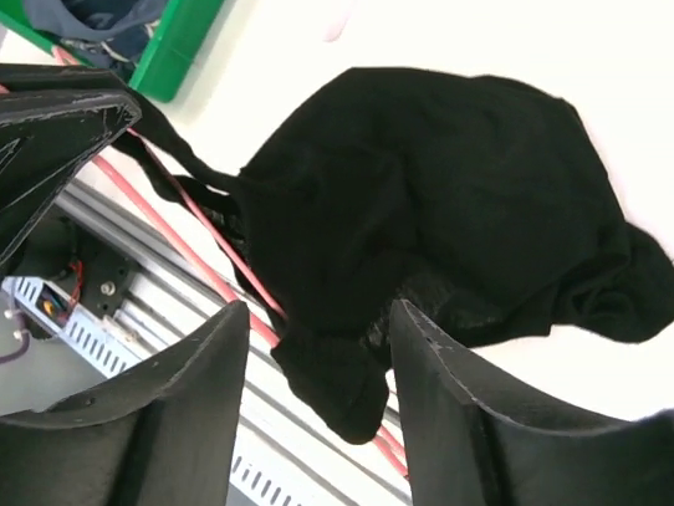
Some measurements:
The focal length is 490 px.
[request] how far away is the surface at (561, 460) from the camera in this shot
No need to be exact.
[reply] The surface at (561, 460) is at a depth of 47 mm.
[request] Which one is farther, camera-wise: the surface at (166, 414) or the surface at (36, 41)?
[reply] Between the surface at (166, 414) and the surface at (36, 41), the more distant from the lens is the surface at (36, 41).
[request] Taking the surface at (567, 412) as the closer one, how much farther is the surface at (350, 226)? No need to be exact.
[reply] The depth of the surface at (350, 226) exceeds that of the surface at (567, 412) by 272 mm.
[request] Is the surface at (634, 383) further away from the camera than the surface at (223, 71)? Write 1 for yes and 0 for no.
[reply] 0
